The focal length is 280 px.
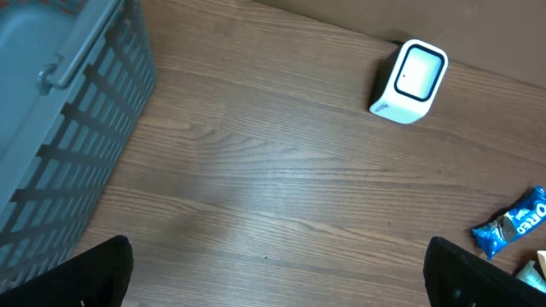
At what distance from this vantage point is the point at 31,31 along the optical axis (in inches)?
16.32

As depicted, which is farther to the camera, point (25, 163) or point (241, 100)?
point (241, 100)

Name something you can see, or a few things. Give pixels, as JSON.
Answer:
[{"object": "grey slatted basket", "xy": [59, 128]}]

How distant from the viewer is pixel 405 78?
1.535 ft

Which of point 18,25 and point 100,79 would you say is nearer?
point 100,79

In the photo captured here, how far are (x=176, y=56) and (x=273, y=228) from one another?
1.110 feet

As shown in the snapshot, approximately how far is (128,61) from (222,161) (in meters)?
0.214

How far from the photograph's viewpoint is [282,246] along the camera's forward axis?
0.465 m

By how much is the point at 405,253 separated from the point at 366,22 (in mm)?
436

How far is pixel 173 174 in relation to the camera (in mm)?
449

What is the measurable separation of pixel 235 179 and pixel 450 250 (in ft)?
1.327

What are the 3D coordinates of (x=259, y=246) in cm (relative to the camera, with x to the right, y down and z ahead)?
(-2.4, 15.3, 45.8)

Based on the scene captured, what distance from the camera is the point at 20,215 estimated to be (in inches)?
8.52

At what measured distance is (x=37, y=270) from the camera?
28.5 cm

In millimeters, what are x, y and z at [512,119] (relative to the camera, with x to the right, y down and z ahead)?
(509, -75, 587)

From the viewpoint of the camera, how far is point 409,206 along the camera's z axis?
51.7cm

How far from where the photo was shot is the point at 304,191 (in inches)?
19.05

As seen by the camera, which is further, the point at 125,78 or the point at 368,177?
the point at 368,177
